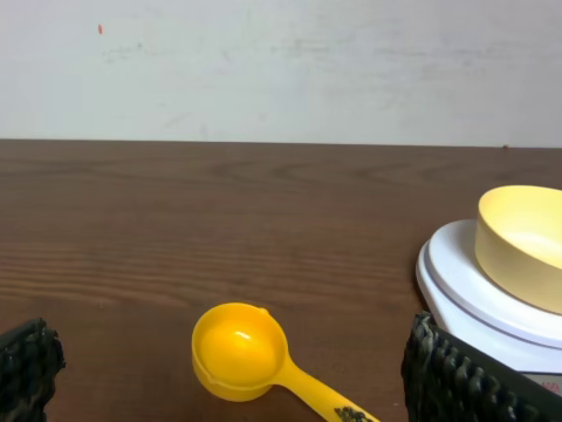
Q1. Lateral shift needed to align the end effector with the scale @ (550, 345)?
(1) left 21.7 centimetres
(2) right 21.7 centimetres
A1. 2

Q2. Shift the hand to face the yellow scoop @ (244, 362): how much over and up or down?
(1) right 0.7 centimetres, up 13.9 centimetres
(2) right 0.7 centimetres, down 13.9 centimetres
A2. 2

Q3. Relative to the gripper, is the pale-yellow bowl @ (540, 223) on the left?
(1) Yes
(2) No
A3. 2

Q4. How far is the scale @ (550, 345) beyond where the jaws currently end, along the gripper axis?
(1) 12.1 centimetres
(2) 100.1 centimetres
(3) 24.5 centimetres
(4) 49.5 centimetres
A4. 1

